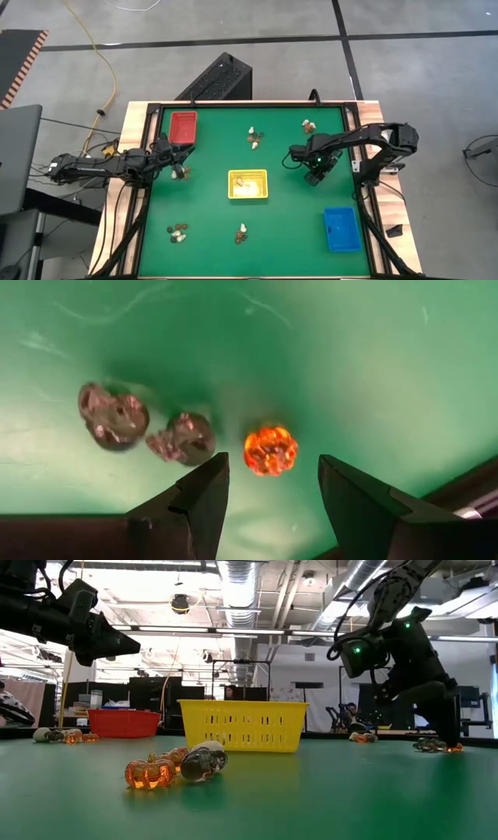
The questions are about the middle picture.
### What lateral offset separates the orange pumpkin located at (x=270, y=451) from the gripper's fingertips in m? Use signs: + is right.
-0.003

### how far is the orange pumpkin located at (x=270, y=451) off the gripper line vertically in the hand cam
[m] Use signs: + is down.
-0.009

